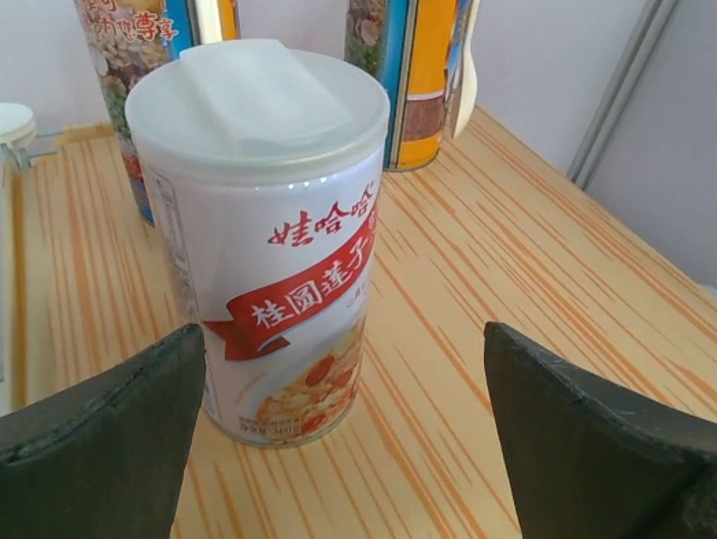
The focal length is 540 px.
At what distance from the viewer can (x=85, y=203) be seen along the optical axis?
0.282 meters

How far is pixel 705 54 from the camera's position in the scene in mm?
668

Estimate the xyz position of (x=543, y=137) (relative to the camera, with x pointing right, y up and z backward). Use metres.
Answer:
(0.267, 0.190, -0.773)

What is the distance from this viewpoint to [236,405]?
174 mm

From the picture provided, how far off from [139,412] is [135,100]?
0.246 feet

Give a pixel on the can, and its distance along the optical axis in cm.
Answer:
(272, 243), 12.7 cm

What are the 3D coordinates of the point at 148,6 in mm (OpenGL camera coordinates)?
(-77, 97, -194)

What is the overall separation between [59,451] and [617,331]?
9.15 inches

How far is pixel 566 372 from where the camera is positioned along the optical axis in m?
0.105

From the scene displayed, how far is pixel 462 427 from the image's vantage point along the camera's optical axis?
20.2cm

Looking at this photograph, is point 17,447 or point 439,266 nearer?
point 17,447

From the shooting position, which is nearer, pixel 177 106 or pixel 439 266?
pixel 177 106

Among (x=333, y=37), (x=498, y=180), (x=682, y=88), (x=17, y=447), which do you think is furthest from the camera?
(x=682, y=88)

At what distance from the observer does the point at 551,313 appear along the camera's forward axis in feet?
0.815

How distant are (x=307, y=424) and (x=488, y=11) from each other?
0.529 metres

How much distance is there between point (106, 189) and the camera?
293 millimetres

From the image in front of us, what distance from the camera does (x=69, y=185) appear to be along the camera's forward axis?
0.955 ft

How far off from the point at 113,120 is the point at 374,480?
7.48 inches
